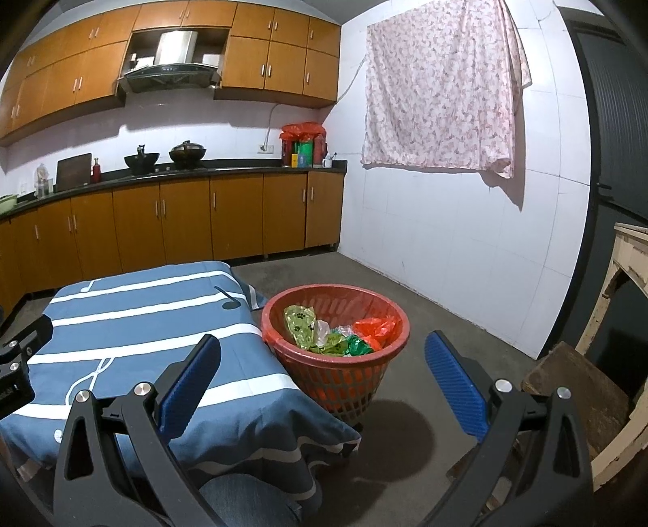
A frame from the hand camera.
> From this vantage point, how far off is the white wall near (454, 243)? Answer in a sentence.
The white wall near (454, 243) sits about 1.37 metres away.
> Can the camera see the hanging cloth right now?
Yep.
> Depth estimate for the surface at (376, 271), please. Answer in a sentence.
I'd estimate 2.02 metres.
